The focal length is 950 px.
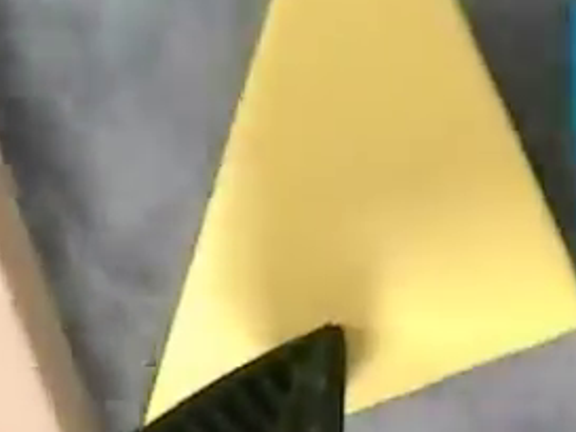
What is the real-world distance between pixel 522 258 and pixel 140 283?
0.160 feet

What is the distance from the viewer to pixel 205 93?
111 millimetres

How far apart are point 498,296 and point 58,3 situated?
6.2cm

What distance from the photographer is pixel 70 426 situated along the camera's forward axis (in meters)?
0.135

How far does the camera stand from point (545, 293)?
117mm

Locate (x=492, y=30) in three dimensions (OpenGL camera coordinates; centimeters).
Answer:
(2.3, 2.1, -10.3)

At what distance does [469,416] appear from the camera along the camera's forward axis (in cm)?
13.0

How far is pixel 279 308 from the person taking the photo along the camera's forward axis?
123 mm

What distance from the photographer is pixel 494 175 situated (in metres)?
0.109

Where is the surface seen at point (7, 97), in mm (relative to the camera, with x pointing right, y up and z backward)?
(-32, 14, -114)

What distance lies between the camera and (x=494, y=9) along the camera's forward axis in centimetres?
10.2

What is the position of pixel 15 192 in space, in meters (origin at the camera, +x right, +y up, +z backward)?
(-0.033, 0.003, -0.120)

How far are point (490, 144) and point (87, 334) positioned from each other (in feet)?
0.195

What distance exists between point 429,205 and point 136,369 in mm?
47

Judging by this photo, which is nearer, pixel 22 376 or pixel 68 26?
pixel 68 26

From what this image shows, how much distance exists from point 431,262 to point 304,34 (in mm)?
33

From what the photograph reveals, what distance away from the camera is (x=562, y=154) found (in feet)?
0.359

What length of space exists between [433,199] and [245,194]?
0.074 feet

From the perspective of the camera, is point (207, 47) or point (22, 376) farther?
point (22, 376)

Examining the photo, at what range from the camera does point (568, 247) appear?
11.7cm
